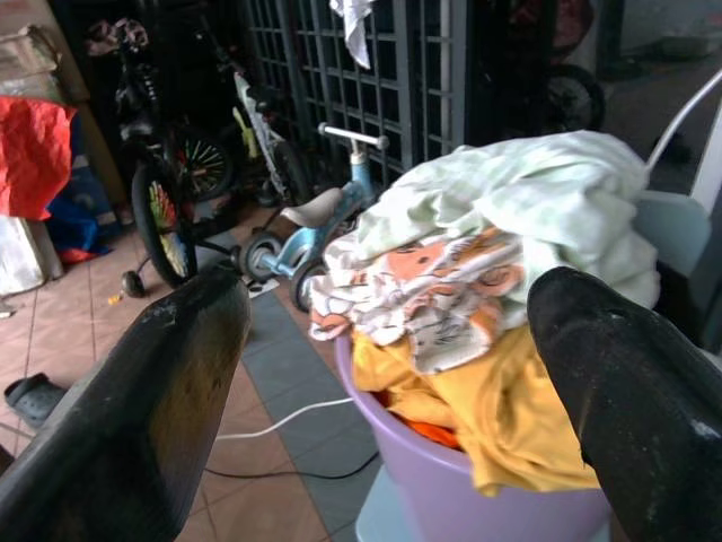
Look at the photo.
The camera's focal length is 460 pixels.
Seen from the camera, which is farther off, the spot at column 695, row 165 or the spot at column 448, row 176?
the spot at column 695, row 165

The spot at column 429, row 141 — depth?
1377 millimetres

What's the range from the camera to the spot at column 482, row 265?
356 millimetres

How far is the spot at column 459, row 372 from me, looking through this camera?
348 millimetres

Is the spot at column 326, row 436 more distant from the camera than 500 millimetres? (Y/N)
Y

